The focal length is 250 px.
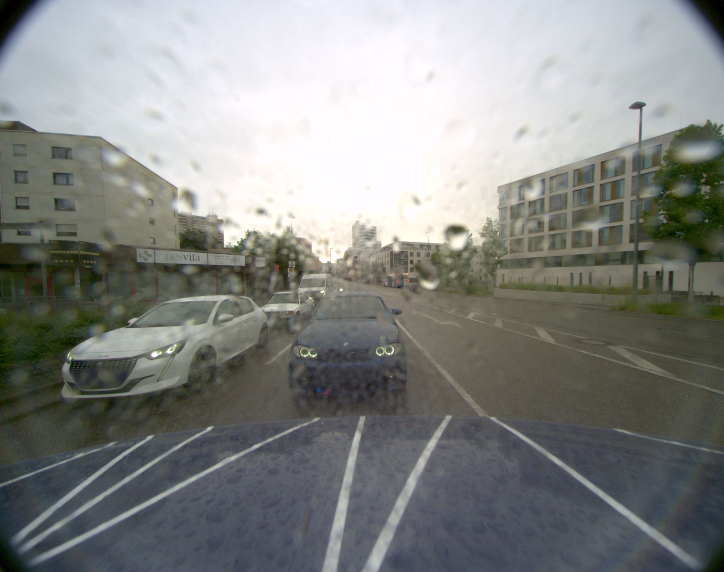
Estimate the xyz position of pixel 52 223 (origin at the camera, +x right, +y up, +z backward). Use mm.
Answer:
(-33260, 6939, -27161)

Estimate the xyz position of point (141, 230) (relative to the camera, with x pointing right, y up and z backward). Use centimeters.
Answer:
(-2941, 771, -3363)

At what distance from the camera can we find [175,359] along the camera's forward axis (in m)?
3.66

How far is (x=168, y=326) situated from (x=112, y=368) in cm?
238

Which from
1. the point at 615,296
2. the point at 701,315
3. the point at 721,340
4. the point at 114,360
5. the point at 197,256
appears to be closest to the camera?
the point at 114,360

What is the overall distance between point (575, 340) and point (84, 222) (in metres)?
42.6

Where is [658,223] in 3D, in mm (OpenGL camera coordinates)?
(13257, 2917, -11417)

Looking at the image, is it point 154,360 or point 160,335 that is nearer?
point 154,360

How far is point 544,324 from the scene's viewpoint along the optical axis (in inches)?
376

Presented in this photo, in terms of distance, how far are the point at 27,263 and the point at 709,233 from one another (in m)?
31.7

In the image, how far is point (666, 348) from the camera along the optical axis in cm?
600

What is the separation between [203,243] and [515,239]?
67.0 meters

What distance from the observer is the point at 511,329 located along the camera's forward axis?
8.65 meters

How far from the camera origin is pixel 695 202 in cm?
1032

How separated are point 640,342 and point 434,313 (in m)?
7.81

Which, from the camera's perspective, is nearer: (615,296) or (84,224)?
(615,296)

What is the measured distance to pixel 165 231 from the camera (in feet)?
129

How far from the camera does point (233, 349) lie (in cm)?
505

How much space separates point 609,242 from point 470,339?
150 feet

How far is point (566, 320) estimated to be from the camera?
10.4 metres

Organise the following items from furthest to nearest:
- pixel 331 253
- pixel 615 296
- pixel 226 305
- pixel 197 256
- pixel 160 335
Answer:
pixel 331 253 > pixel 197 256 > pixel 615 296 > pixel 226 305 > pixel 160 335

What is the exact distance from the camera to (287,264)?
134ft

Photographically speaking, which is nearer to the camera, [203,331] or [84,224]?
[203,331]
